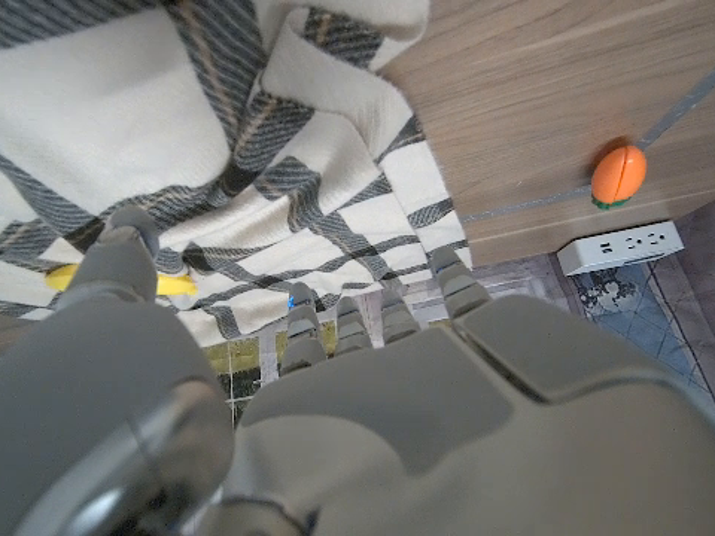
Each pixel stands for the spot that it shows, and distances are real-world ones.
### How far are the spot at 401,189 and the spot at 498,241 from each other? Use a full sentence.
In the real scene, the spot at 401,189 and the spot at 498,241 are separated by 29.6 centimetres, point to point.

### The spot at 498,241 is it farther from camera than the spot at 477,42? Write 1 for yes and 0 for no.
1

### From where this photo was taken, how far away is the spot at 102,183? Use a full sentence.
From the lens, the spot at 102,183 is about 22.6 centimetres away.

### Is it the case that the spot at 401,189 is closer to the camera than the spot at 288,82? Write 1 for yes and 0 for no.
0

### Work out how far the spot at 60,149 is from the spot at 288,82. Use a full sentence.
Going straight from the spot at 60,149 to the spot at 288,82 covers 15.4 centimetres.

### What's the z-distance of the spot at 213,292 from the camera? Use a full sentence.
The camera is separated from the spot at 213,292 by 52.1 centimetres.

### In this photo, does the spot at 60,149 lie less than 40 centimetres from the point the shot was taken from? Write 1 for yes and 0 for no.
1

